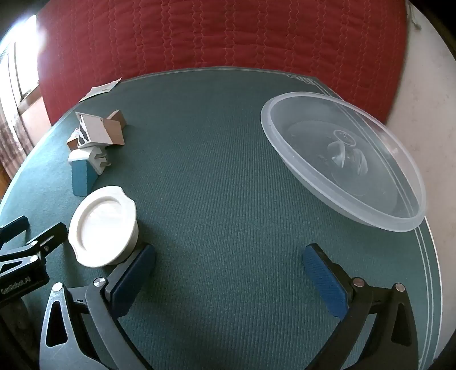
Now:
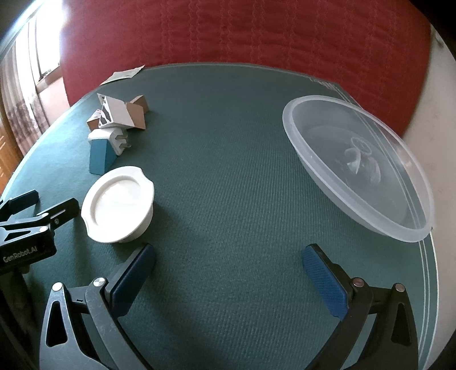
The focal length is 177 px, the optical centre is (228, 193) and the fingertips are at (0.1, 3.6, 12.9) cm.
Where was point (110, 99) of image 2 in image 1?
[86, 117]
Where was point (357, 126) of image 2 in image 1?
[339, 118]
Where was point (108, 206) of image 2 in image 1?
[93, 229]
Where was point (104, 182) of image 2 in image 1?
[87, 205]
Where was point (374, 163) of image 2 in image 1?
[359, 154]
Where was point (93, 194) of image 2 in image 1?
[78, 218]
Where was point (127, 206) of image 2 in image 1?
[111, 227]
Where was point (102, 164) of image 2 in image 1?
[84, 185]
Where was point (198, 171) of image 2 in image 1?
[179, 183]
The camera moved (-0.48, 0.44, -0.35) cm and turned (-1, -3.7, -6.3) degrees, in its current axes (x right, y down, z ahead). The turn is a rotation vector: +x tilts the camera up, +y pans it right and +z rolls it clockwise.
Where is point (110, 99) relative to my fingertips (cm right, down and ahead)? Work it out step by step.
Same point in image 1: (86, 117)
Lens distortion: too large to triangulate
Depth ≈ 15.1 cm
Right of the camera ≈ -14.0 cm
Down from the camera ≈ -11.2 cm
From the fingertips = (right, down, depth) - fingertips = (-14.0, -11.2, 15.1) - (0.1, 3.6, 12.9) = (-14.1, -14.8, 2.2) cm
If I closed now, would that point be between the fingertips? no
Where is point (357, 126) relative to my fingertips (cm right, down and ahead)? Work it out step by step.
Same point in image 1: (339, 118)
Lens distortion: too large to triangulate
Depth ≈ 20.1 cm
Right of the camera ≈ 19.6 cm
Down from the camera ≈ -10.3 cm
From the fingertips = (right, down, depth) - fingertips = (19.6, -10.3, 20.1) - (0.1, 3.6, 12.9) = (19.5, -13.9, 7.2) cm
If I closed now, would that point be between the fingertips? no
